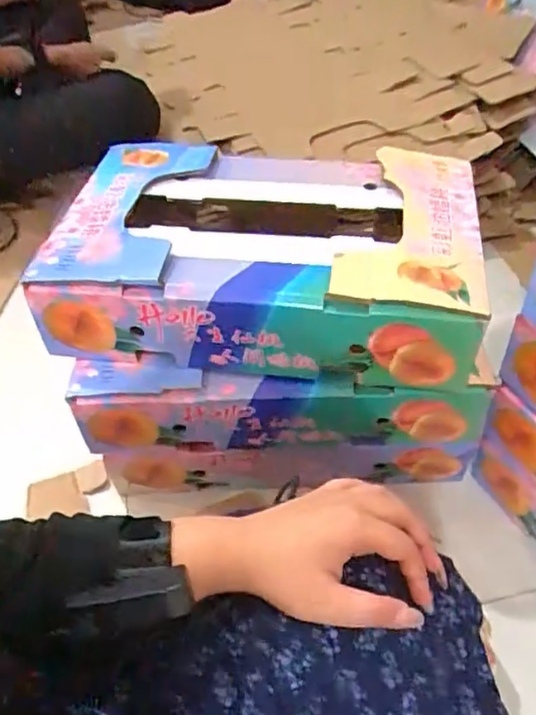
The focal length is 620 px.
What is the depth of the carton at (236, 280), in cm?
61.8
